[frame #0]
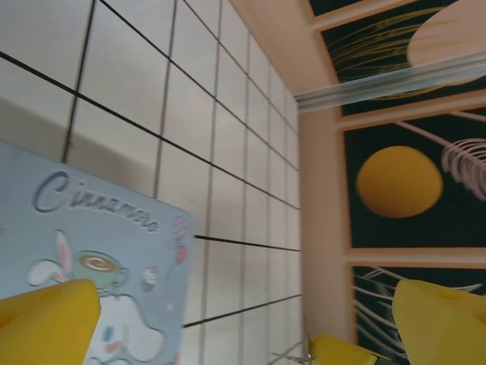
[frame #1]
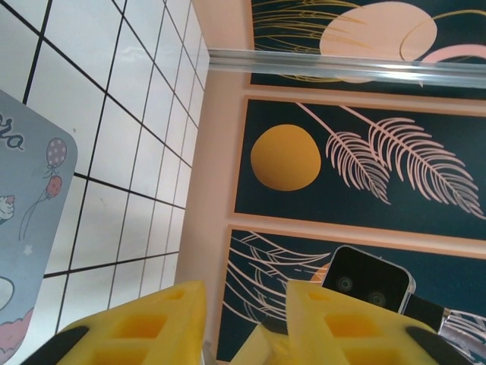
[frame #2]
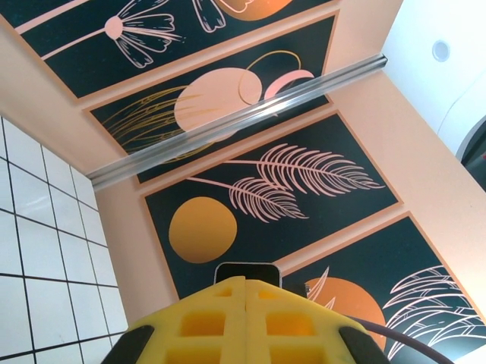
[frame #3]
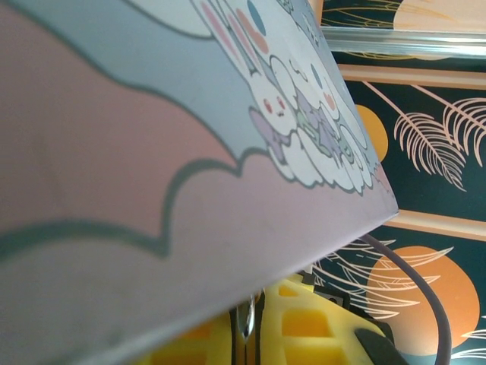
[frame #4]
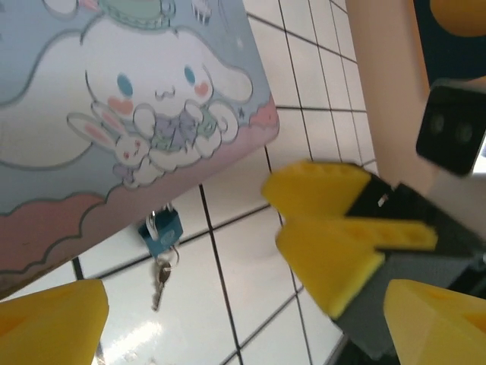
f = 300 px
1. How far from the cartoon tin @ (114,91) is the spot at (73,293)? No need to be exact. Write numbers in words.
Sixty-seven millimetres.
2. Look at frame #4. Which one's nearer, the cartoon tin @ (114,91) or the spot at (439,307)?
The spot at (439,307).
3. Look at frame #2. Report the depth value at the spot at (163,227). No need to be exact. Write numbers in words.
Seven hundred ninety-six millimetres.
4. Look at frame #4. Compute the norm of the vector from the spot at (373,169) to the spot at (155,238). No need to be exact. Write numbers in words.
Five hundred thirty-six millimetres.
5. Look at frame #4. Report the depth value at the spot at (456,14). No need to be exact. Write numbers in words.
Five hundred forty-three millimetres.
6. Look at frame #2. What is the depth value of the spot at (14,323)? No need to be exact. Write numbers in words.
Three hundred seventy millimetres.
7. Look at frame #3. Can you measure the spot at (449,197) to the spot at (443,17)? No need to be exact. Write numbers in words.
Four hundred millimetres.
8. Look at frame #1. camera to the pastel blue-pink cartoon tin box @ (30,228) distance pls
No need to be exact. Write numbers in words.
One hundred sixty millimetres.
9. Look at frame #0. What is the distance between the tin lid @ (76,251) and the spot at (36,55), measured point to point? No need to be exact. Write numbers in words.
One hundred fifty-eight millimetres.
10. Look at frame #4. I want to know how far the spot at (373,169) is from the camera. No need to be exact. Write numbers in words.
Six hundred two millimetres.
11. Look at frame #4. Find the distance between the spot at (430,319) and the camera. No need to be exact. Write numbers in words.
Seventy-three millimetres.
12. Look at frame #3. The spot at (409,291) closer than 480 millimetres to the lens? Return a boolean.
False
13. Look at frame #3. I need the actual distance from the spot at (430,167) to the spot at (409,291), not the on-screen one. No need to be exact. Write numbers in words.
Two hundred eighty-seven millimetres.
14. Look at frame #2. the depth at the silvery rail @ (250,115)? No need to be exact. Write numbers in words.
Eight hundred eighty-five millimetres.
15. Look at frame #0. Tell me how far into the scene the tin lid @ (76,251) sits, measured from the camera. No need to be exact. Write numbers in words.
One hundred fifty-three millimetres.
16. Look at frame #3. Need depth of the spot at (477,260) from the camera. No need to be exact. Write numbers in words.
Six hundred forty-two millimetres.
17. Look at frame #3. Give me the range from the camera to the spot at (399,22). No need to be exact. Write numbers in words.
Six hundred ninety-four millimetres.
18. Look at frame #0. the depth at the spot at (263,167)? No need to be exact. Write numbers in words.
Five hundred seventy-one millimetres.
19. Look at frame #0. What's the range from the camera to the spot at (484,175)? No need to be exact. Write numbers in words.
Six hundred thirty-one millimetres.
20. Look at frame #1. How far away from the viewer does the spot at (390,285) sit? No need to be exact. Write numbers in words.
One hundred fifty-nine millimetres.
